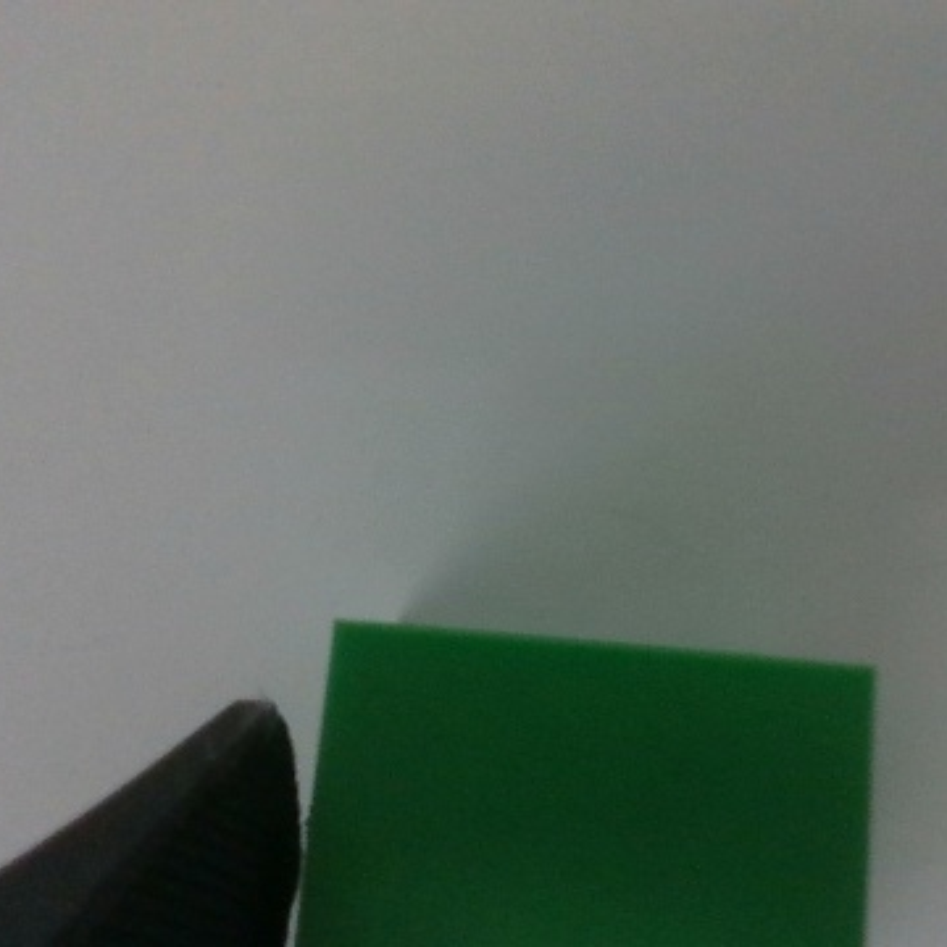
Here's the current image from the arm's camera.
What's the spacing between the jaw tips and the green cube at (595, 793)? 14 mm away.
